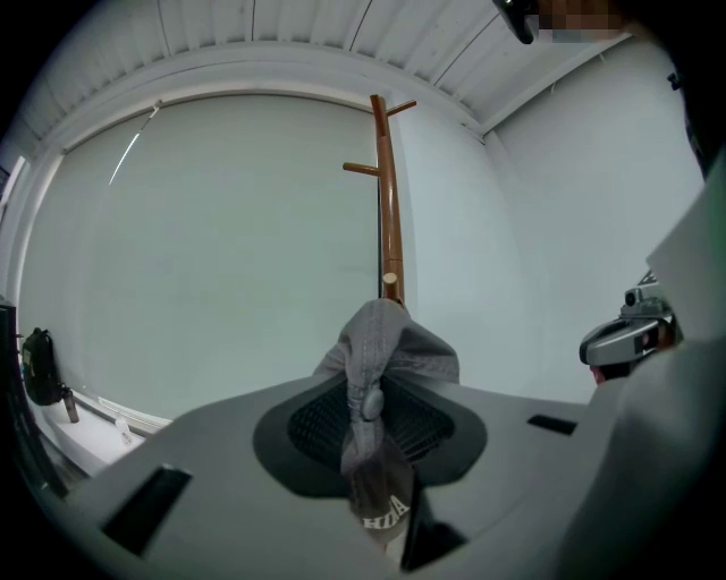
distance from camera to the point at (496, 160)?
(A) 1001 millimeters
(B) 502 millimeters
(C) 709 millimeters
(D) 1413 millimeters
(A) 1001 millimeters

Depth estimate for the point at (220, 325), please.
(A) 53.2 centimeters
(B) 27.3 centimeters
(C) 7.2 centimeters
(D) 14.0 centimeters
(A) 53.2 centimeters

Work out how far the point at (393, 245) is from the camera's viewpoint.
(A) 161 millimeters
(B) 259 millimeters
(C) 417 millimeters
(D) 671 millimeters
(B) 259 millimeters

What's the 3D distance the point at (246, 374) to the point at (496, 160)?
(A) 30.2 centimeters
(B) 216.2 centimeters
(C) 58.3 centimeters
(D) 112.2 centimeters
(B) 216.2 centimeters

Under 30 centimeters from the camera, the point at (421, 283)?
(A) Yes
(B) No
(B) No

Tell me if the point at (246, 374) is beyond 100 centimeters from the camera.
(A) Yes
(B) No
(B) No

